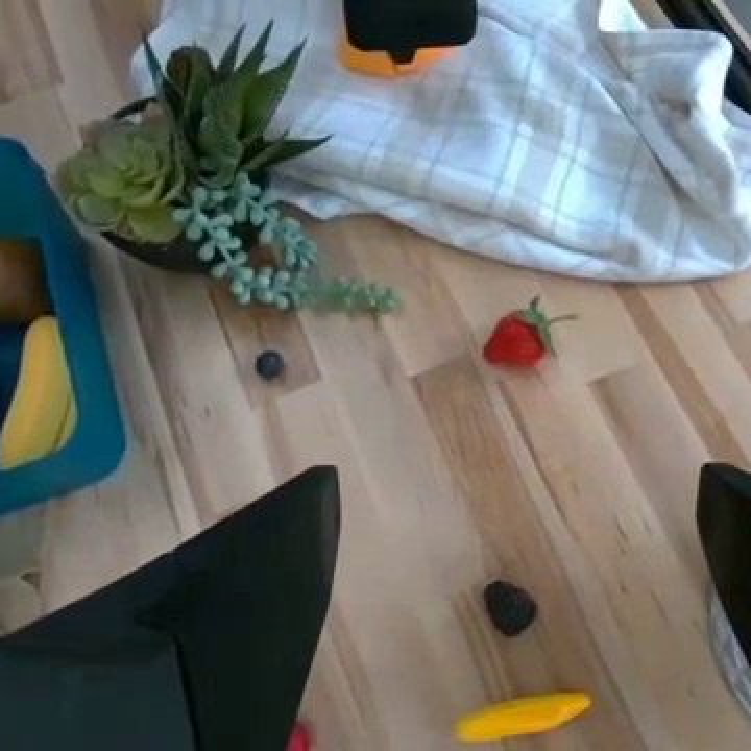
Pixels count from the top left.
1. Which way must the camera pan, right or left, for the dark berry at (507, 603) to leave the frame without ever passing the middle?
left
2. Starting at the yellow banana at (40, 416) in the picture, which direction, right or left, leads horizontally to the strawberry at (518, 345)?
right
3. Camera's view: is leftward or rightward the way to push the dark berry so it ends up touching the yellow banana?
leftward
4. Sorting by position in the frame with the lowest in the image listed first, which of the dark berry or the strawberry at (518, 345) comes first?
the dark berry
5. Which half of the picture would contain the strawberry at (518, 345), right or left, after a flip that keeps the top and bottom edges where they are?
left
